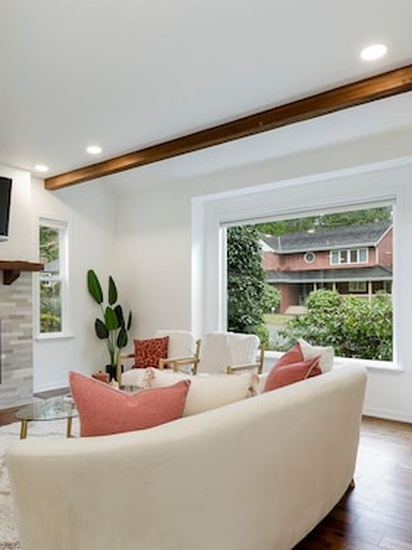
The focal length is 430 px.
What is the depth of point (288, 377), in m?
2.324
